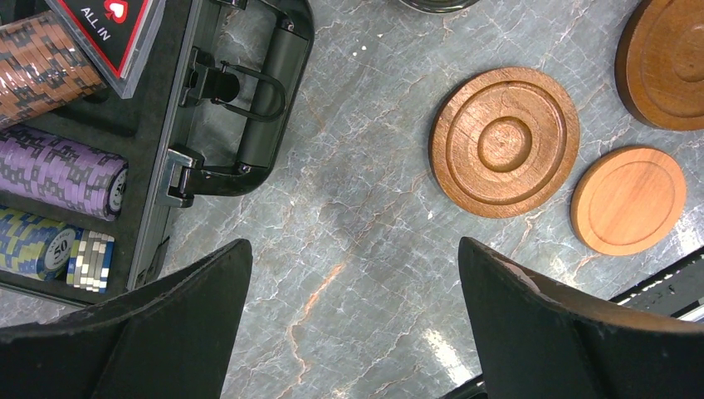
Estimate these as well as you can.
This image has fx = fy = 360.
Question: I want to know how far the surface at (503, 204) is from the camera. Tell me briefly.
Answer: It's roughly 10.8 inches from the lens.

Question: What's the extra depth of the surface at (619, 271) beyond the surface at (682, 62)? Tell me briefly.
Answer: Around 2.0 inches deeper.

Question: Let me check the distance from the surface at (238, 91) to the surface at (563, 297). Tell me briefly.
Answer: Looks like 8.9 inches.

